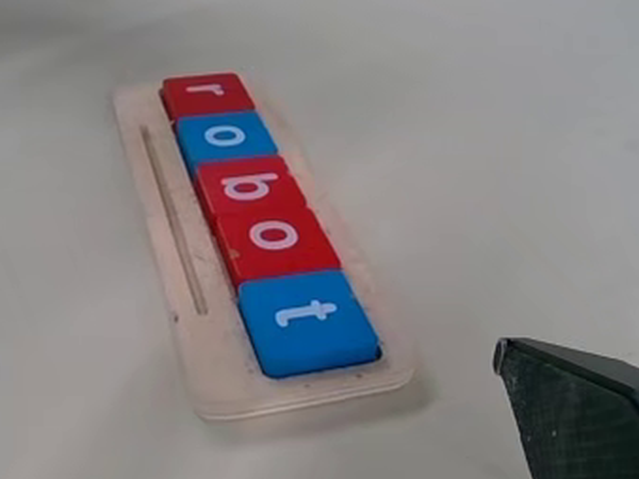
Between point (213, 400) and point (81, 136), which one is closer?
point (213, 400)

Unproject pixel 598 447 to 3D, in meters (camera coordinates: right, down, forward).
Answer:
(0.030, 0.023, 0.083)

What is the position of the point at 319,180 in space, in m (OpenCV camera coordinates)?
(-0.001, -0.022, 0.285)

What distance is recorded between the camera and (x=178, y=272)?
23.7cm

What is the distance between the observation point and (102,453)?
18.5cm

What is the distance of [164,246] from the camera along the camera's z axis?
0.809ft

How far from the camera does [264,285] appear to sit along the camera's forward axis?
0.717 feet

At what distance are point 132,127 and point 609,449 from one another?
253mm

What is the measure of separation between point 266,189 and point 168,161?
0.149ft

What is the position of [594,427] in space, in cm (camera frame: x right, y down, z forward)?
(3.0, 2.1, 8.4)

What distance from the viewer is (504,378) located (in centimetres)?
10.9

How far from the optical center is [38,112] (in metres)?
0.312

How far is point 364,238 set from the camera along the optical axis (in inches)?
10.19

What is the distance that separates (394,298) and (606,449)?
15.5 centimetres

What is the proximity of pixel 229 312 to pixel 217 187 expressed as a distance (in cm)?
5.4

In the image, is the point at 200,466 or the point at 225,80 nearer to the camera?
the point at 200,466

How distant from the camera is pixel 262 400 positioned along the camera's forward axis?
0.648 ft

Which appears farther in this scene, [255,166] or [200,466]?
[255,166]

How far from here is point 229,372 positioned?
205 millimetres

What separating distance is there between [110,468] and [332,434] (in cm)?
5.9

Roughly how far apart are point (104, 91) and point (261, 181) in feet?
0.359
